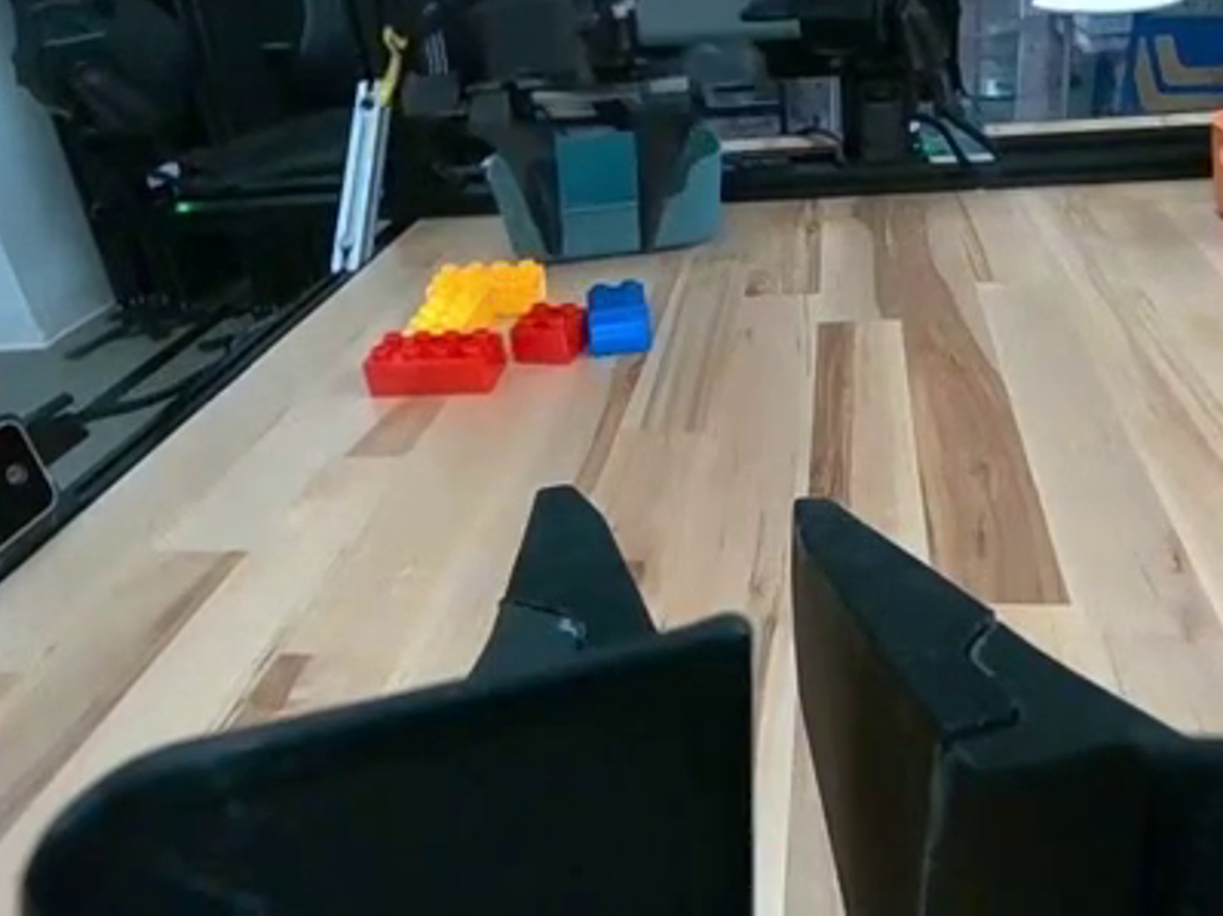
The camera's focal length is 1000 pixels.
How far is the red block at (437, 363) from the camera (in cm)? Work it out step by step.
Real span: about 7.0 cm
Edges: (365, 366), (503, 361)
Span in the image = sqrt((503 - 365)^2 + (366 - 361)^2) = 138 px
Depth = focal length * real span / span in the image = 1000 * 7.0 / 138 = 50.7 cm
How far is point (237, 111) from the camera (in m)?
2.456
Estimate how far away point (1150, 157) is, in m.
0.718
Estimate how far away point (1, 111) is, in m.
2.799
